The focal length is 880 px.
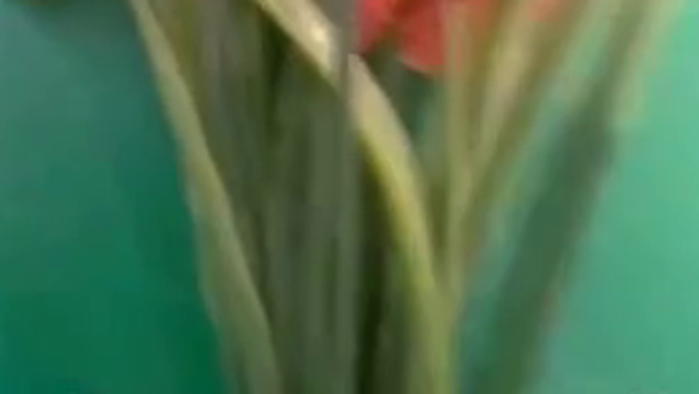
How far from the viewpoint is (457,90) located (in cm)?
11.0

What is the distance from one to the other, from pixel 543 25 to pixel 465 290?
35 mm

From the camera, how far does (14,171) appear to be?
0.352ft

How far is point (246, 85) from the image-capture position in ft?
0.337

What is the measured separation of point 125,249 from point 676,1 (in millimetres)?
84

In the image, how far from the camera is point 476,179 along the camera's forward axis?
11.4 cm

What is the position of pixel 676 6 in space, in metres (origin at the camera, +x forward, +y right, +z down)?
(0.130, 0.046, -0.027)

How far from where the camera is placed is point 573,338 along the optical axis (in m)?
0.126

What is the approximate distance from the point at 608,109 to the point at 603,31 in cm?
1.1

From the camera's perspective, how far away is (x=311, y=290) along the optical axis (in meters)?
0.103

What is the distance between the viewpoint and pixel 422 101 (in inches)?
4.45

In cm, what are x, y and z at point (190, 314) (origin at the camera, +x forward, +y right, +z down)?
(11.2, -2.1, 1.5)

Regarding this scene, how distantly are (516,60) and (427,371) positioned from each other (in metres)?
0.040

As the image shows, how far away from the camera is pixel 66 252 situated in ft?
0.356

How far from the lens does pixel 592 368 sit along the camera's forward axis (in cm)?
12.6

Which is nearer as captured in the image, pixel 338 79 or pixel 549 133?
pixel 338 79

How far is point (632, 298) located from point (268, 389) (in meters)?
0.057

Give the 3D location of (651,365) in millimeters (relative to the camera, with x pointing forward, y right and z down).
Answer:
(129, 44, 25)

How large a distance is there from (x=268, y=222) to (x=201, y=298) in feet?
0.053
